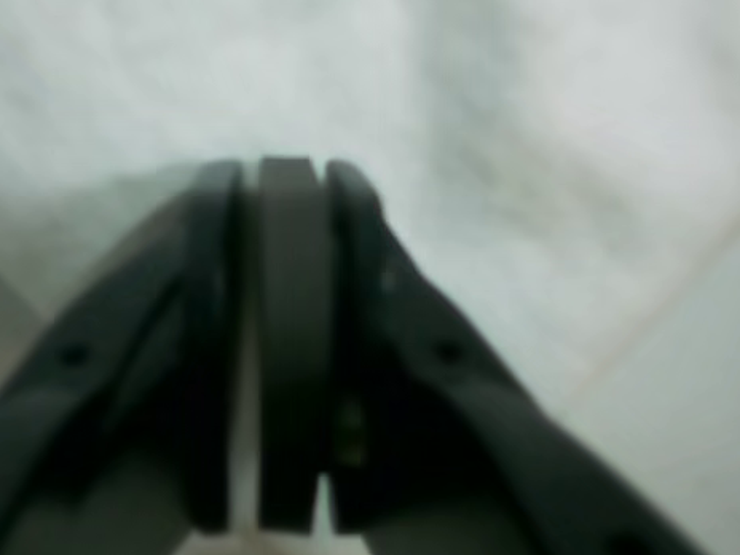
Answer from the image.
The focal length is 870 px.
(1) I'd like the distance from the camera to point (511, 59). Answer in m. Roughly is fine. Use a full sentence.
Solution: The estimated depth of point (511, 59) from the camera is 0.14 meters.
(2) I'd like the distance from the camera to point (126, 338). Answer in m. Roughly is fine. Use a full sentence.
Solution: The estimated depth of point (126, 338) from the camera is 0.08 meters.
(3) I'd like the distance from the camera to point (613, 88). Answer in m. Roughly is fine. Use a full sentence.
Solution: The estimated depth of point (613, 88) from the camera is 0.15 meters.
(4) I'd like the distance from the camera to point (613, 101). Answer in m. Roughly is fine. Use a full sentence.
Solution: The estimated depth of point (613, 101) from the camera is 0.15 meters.
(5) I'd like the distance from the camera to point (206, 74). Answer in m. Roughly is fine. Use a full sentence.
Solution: The estimated depth of point (206, 74) from the camera is 0.14 meters.
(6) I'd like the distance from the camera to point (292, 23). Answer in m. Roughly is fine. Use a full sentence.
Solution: The estimated depth of point (292, 23) from the camera is 0.14 meters.
